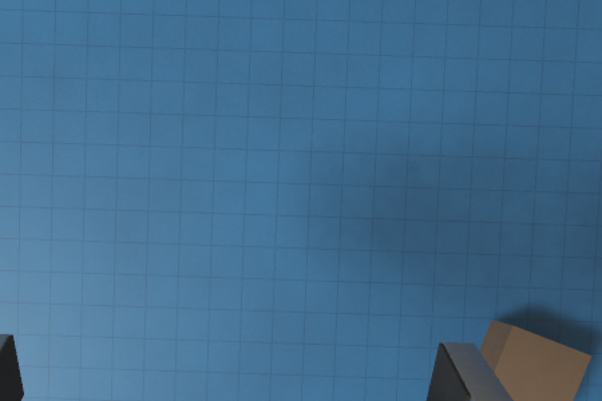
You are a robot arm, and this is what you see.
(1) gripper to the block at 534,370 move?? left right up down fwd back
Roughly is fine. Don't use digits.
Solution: right eleven centimetres, down six centimetres, forward eight centimetres
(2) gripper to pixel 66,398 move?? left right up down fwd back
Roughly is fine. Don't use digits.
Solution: left six centimetres, down eight centimetres, forward nine centimetres
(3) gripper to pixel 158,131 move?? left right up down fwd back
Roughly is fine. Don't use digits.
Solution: left three centimetres, up one centimetre, forward thirteen centimetres
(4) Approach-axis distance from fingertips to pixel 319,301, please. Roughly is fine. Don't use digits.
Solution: eleven centimetres
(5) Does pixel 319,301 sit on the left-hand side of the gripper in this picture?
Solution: no
